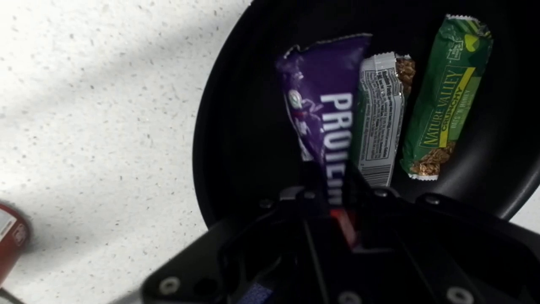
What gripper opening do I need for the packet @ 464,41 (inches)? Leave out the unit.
1.6

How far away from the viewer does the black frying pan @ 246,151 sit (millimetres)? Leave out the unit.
232

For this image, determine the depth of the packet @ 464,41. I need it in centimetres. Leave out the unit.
21.8

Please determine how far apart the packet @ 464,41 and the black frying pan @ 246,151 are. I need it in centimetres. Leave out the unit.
17.4

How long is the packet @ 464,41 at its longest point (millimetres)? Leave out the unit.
132

